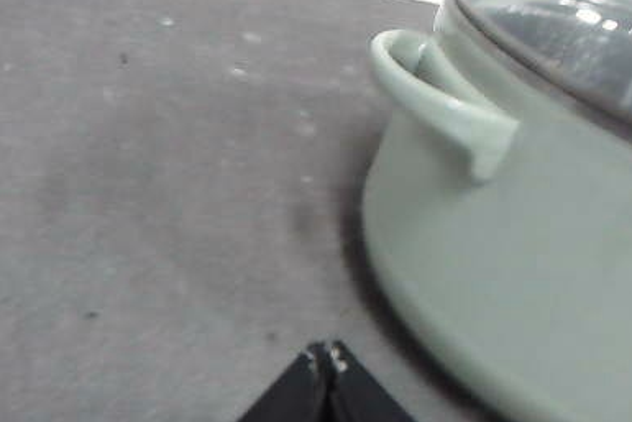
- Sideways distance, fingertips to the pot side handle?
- Right 52mm.
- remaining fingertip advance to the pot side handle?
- ~132mm.
